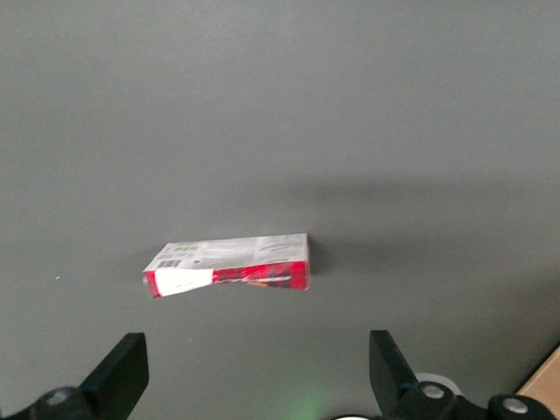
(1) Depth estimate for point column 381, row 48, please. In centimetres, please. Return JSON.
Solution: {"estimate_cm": 48.3}
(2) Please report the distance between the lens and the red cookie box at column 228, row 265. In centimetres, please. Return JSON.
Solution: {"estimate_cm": 49.3}
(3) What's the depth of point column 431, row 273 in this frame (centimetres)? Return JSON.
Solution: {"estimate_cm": 57.9}
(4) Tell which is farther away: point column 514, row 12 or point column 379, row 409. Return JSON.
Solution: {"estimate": "point column 379, row 409"}
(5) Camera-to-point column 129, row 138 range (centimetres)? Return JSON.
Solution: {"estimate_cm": 53.4}
